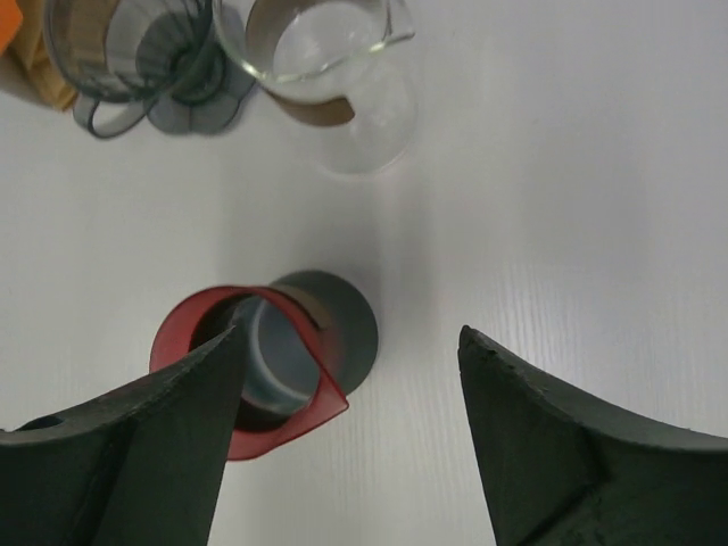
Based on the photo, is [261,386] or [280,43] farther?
[261,386]

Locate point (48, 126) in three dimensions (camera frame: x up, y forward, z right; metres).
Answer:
(0.117, 0.344, -0.246)

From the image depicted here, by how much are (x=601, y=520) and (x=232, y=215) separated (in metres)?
0.29

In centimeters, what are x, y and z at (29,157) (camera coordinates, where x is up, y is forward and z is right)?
(9.4, 34.6, -26.3)

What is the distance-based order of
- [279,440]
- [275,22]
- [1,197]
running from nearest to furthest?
[279,440]
[275,22]
[1,197]

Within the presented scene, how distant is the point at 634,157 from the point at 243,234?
26.1cm

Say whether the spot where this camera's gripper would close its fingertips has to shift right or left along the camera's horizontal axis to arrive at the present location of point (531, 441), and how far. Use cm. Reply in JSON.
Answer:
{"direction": "right", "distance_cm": 3.7}

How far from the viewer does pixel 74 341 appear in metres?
0.34

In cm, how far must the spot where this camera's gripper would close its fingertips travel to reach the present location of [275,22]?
16.3

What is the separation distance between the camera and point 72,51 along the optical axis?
0.26 m

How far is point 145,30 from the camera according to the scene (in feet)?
0.91

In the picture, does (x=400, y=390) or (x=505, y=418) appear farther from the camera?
(x=400, y=390)

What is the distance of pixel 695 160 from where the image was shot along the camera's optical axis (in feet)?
0.89

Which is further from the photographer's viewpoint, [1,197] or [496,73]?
[1,197]

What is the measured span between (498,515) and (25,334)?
380 mm

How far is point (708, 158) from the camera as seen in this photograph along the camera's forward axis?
0.27m

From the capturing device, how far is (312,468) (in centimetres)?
30.6

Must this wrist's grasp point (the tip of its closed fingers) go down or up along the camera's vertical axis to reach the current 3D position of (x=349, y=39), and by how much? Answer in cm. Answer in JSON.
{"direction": "up", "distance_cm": 14.3}

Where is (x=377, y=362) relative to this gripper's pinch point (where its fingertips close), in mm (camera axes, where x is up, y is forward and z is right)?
(-37, 151, 13)

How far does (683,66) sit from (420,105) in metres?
0.16

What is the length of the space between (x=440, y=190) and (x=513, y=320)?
97 millimetres

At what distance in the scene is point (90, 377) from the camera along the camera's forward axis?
334 mm

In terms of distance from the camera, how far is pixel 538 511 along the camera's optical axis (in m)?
0.08

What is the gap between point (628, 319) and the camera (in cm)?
27.5

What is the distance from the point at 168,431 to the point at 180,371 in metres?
0.02

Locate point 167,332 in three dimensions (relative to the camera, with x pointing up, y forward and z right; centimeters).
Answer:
(-2.4, 18.8, -8.3)

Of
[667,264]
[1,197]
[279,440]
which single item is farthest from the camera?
[1,197]
